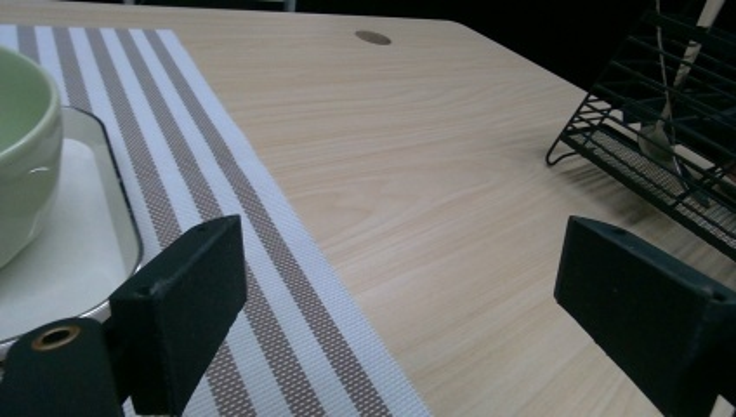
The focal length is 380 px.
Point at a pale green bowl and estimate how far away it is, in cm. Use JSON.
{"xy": [32, 134], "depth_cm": 12.1}
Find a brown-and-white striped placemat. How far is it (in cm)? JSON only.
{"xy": [304, 364], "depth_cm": 15.6}
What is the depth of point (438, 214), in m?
0.25
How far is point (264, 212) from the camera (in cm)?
21.5
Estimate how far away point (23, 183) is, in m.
0.12
